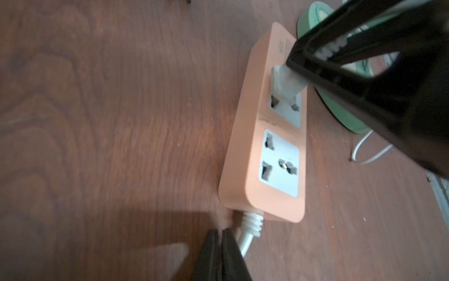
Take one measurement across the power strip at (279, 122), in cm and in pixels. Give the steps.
True span ≈ 5.5 cm
Edge pixels: (234, 121), (306, 123)
Apparent span = √((306 − 234)² + (123 − 121)²) = 72 px
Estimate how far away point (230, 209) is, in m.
0.10
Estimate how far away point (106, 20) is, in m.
0.09
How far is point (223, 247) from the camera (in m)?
0.07
